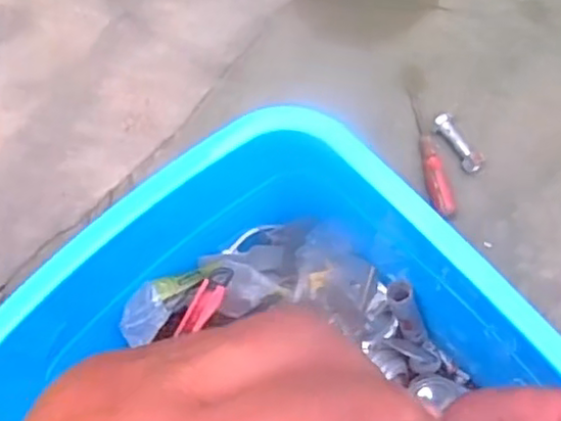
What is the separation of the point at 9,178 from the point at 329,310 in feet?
1.102

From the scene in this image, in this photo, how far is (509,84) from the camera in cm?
63.0

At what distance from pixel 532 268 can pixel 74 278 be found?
37.6 cm

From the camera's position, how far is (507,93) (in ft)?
2.061

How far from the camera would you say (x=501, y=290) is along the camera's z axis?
1.304 ft

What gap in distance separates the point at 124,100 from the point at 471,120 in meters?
0.335

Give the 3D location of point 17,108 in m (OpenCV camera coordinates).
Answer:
(-0.240, -0.094, 0.719)

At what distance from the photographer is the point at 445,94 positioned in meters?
0.646

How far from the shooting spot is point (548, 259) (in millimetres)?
579

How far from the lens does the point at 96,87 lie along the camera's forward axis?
2.348 ft

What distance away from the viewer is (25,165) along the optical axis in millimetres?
687

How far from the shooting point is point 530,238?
0.589 m

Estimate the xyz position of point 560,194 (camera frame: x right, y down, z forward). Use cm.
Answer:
(25.8, -1.5, 59.1)

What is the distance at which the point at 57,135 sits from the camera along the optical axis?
69.8cm

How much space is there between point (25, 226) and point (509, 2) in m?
0.497

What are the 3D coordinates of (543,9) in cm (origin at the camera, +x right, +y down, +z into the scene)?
(26.0, -19.7, 64.7)
